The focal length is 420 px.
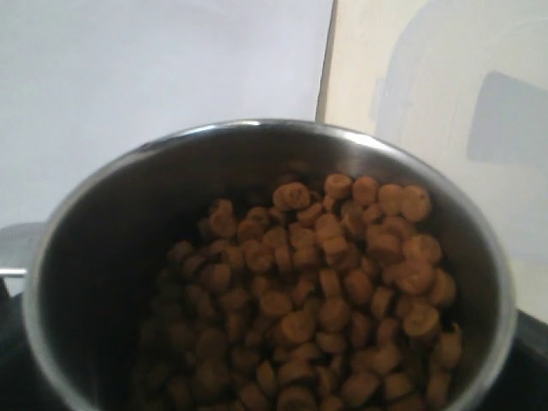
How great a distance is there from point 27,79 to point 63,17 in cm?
4.5

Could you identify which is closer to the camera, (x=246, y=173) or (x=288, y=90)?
(x=246, y=173)

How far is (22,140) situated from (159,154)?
0.21 m

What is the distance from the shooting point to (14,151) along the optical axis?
267 millimetres

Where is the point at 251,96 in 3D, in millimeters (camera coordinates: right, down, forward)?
(-18, -76, 355)

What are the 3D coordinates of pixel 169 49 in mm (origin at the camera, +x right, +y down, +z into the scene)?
(-74, -100, 307)

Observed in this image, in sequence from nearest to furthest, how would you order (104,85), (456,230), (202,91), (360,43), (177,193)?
(456,230) < (177,193) < (104,85) < (202,91) < (360,43)

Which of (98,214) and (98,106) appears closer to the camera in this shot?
(98,214)

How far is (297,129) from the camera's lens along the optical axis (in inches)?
4.28

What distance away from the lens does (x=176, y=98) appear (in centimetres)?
31.8

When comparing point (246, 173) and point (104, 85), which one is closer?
point (246, 173)

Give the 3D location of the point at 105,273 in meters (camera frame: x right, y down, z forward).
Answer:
(-0.040, 0.021, 0.102)

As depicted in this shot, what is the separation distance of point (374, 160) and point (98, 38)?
241mm

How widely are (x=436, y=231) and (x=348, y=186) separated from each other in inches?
0.93

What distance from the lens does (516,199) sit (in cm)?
21.3

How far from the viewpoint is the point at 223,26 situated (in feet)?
1.07

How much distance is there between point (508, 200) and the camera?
0.699 feet

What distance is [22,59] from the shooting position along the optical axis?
25.9cm

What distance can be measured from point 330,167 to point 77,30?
0.23 m

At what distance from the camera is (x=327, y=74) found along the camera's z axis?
1.315 feet

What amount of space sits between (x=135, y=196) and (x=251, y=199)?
0.110 feet

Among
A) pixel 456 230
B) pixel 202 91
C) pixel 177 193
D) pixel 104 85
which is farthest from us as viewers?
pixel 202 91

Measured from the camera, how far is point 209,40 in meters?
0.32
